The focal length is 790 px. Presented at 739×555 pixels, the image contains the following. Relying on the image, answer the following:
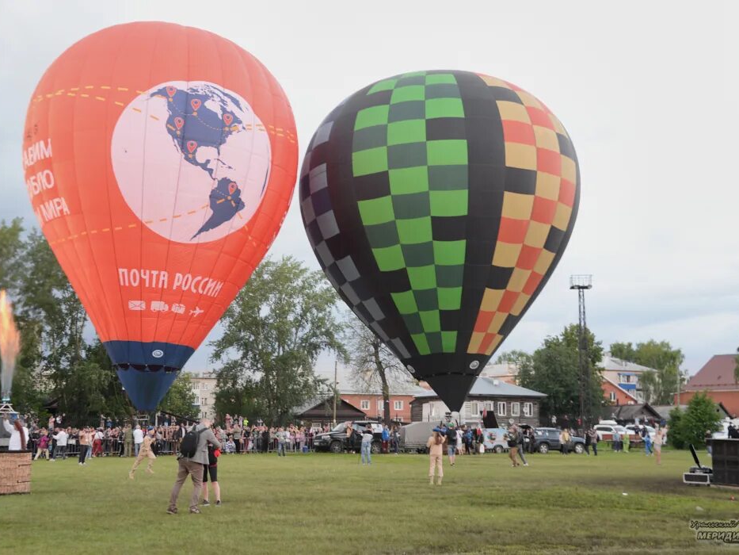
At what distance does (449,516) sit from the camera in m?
11.5

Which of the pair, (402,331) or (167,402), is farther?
(167,402)

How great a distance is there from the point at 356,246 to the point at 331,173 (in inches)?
86.7

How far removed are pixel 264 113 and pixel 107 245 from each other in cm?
498

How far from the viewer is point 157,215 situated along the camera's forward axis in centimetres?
1761

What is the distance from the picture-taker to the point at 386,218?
2025 cm

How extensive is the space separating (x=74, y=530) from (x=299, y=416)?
5432 centimetres

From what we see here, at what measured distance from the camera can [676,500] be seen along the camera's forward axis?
14.0m

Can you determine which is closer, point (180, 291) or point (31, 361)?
point (180, 291)

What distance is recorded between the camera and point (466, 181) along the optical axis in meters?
19.9

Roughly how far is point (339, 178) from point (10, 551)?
46.8ft

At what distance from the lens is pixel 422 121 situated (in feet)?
67.0

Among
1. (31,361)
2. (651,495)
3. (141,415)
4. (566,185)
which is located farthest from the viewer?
(31,361)

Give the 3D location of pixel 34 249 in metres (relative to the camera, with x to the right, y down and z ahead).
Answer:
(-14.40, -1.21, 33.72)

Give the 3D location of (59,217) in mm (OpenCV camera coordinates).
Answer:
(-7071, -1366, 17925)

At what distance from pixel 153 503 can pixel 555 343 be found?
6901cm

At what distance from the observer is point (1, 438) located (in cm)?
1829

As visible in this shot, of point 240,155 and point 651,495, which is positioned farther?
point 240,155

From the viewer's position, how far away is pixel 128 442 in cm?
3024

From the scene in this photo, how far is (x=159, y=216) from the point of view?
17.6m

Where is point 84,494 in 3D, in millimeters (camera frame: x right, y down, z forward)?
(-5259, 3995, 14479)

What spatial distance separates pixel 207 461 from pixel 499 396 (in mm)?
49204

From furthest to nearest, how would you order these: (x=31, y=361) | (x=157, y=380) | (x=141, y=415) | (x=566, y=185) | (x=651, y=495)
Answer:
(x=31, y=361) > (x=141, y=415) > (x=566, y=185) > (x=157, y=380) > (x=651, y=495)
